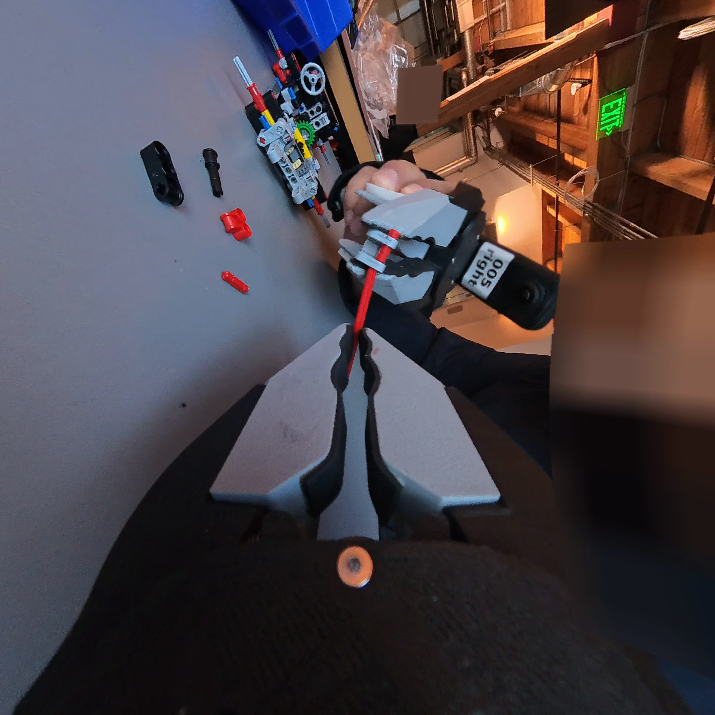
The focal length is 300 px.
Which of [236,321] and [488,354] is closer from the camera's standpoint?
[236,321]

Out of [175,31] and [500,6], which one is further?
[500,6]

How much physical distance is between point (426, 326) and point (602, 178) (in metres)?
4.640

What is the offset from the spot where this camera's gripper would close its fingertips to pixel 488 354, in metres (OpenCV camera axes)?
(0.184, 0.011, 0.268)

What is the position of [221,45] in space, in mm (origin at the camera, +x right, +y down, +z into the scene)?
(-102, -235, 226)

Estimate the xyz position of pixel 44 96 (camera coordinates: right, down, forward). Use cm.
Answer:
(-9.6, -8.0, 9.2)

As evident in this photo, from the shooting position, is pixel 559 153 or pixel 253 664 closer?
pixel 253 664

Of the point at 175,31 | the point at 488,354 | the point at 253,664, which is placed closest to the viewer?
the point at 253,664

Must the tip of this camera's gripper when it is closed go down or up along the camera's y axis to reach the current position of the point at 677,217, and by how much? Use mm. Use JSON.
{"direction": "up", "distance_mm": 1484}

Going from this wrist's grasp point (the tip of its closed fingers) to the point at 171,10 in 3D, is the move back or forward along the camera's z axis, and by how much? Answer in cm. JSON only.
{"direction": "forward", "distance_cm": 2.3}

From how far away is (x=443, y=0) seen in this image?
16.238 ft

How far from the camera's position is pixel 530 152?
4942mm

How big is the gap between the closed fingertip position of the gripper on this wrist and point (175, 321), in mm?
79

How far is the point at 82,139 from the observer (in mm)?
100

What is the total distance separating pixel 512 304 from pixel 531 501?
0.206 metres

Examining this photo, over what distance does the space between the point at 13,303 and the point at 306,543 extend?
8.8 centimetres

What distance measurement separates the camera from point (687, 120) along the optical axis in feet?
9.334

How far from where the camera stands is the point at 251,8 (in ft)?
0.958

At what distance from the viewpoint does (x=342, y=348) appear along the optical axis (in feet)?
0.379

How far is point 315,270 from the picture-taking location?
280mm

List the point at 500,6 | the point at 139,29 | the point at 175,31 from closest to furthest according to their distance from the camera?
the point at 139,29
the point at 175,31
the point at 500,6

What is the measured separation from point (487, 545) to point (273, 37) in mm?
465

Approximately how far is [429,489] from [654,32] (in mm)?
4706

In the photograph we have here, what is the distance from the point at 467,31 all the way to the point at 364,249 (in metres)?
7.376

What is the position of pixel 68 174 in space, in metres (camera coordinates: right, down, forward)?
(-0.089, -0.056, 0.092)

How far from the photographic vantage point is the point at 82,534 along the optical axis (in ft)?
0.232

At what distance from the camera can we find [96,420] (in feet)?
0.263
